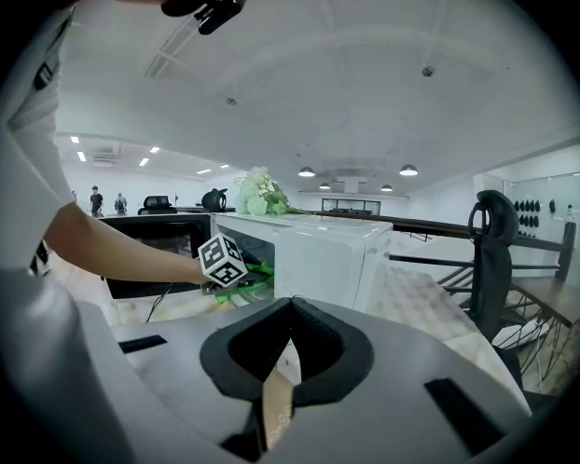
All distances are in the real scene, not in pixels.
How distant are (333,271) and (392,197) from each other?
7.271 m

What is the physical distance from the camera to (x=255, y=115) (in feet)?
9.229

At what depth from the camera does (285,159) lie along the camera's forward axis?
4.631 meters

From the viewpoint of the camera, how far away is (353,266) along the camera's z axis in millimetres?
99

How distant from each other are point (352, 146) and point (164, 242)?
15.605 ft

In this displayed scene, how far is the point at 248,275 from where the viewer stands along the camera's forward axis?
1.126 feet

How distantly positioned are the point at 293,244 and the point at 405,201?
7329 millimetres

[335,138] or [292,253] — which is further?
[335,138]

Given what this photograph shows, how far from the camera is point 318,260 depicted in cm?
11.4

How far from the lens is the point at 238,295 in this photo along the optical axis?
12.57 inches

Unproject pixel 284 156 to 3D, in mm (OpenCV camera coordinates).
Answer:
(-181, -2597, 4510)

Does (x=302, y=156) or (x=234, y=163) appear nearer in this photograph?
(x=234, y=163)

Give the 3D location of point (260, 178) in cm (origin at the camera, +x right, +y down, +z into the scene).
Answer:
(-7.0, -12.8, 31.8)

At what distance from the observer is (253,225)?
0.237 m

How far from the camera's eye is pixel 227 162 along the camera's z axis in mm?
3251

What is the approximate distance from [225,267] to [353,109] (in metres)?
3.736

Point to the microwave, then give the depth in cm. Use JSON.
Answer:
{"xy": [309, 247], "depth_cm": 12.0}

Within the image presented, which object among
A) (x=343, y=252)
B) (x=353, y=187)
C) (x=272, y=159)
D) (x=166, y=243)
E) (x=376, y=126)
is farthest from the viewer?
(x=353, y=187)
